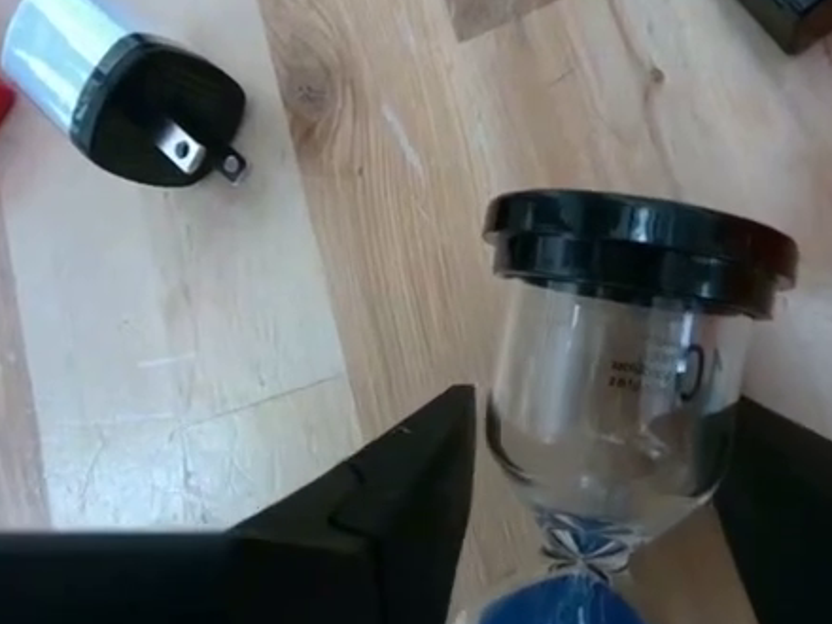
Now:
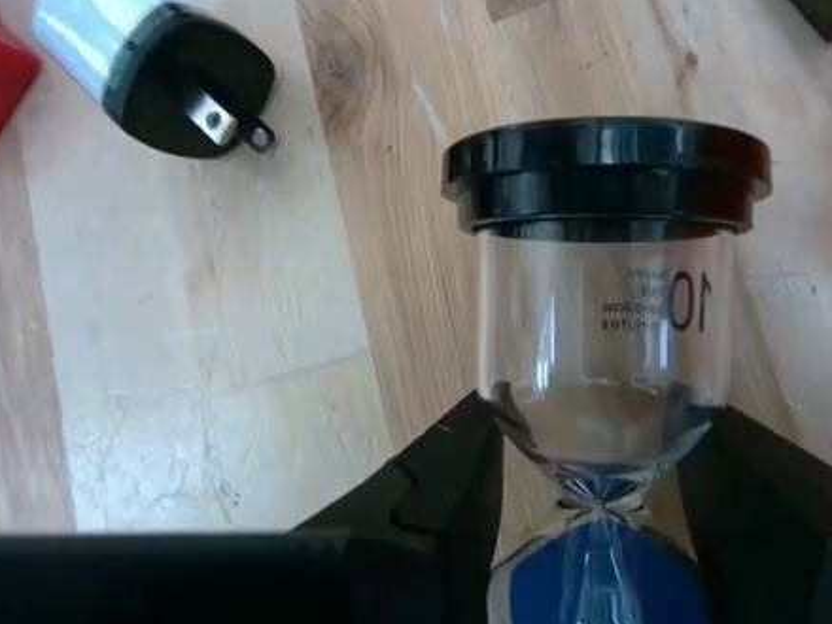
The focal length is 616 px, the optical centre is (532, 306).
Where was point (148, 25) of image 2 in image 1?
[115, 56]
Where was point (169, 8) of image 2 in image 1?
[135, 39]
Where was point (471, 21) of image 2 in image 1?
[438, 43]
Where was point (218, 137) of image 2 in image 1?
[187, 166]
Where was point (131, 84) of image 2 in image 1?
[98, 114]
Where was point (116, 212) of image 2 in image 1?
[92, 241]
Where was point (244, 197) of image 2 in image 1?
[219, 223]
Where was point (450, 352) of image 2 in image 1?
[426, 374]
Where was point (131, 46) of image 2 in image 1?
[99, 76]
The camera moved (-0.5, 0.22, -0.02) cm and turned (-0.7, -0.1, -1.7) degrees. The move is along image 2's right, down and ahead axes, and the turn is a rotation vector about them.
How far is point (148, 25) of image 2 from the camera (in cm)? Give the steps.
Match in image 1: (115, 56)
Lens distortion: small
Corrected for the turn = (115, 56) rotated by (0.7, 0.1, 1.7) degrees = (122, 35)
Parallax in x = 122 - 148 = -26 px
Pixels from centre = 122 - 532 = -410 px
Depth = (focal length * move right - pixels from centre * move ahead) / parallax = (616 * (-0.5) - (-410) * (-0.02)) / (-26) = (-308 - 8.2) / (-26) = -316.2 / (-26) = 12.2 cm
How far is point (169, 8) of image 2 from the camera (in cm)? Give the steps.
Match in image 1: (135, 39)
Lens distortion: small
Corrected for the turn = (135, 39) rotated by (0.7, 0.1, 1.7) degrees = (143, 19)
Parallax in x = 143 - 169 = -26 px
Pixels from centre = 143 - 532 = -389 px
Depth = (focal length * move right - pixels from centre * move ahead) / parallax = (616 * (-0.5) - (-389) * (-0.02)) / (-26) = (-308 - 7.78) / (-26) = -315.78 / (-26) = 12.1 cm
